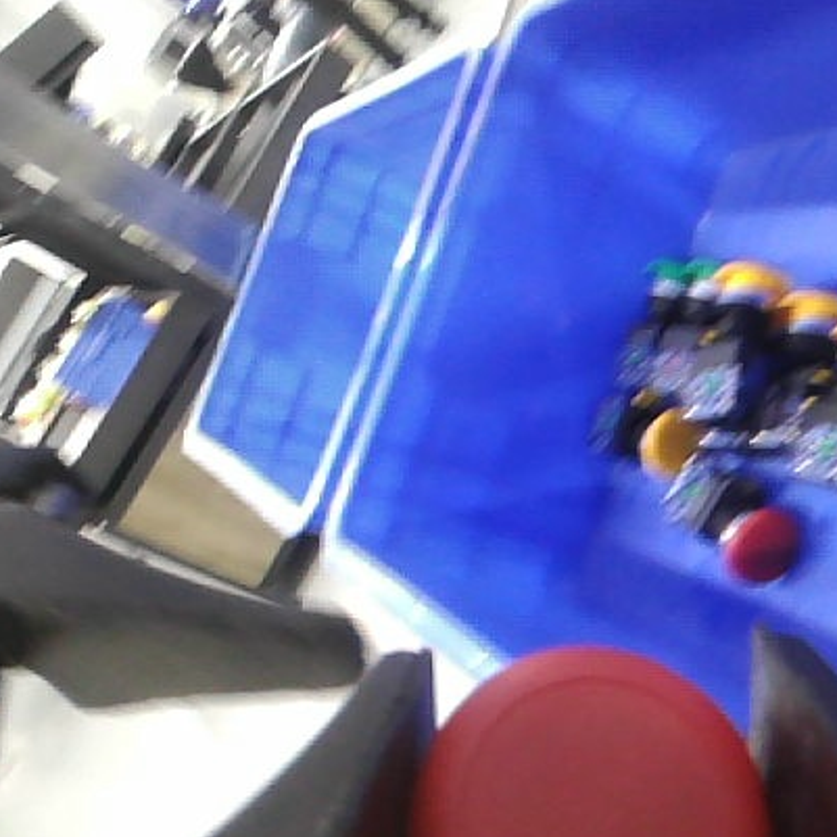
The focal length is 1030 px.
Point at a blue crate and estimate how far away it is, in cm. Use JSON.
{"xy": [364, 180], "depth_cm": 97.9}
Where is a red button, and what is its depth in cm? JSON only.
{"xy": [591, 827], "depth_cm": 9.5}
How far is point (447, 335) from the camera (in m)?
0.576
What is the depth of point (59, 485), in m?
0.227
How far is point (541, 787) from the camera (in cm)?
9.5
